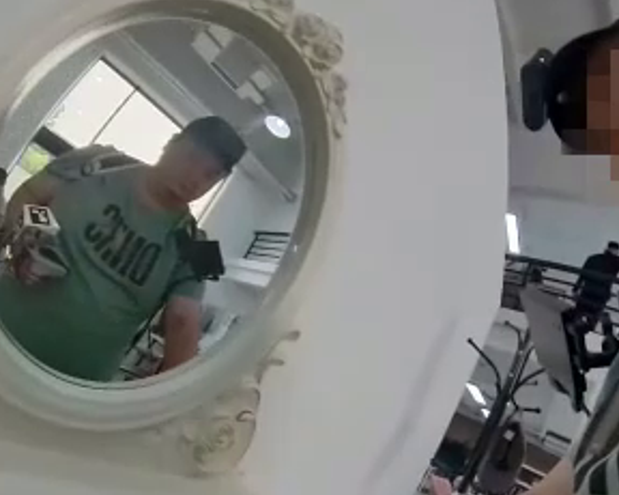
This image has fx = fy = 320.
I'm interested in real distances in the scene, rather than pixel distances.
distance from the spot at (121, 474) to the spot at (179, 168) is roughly 0.443m
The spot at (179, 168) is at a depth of 0.470m.
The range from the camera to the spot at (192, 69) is 0.462m.
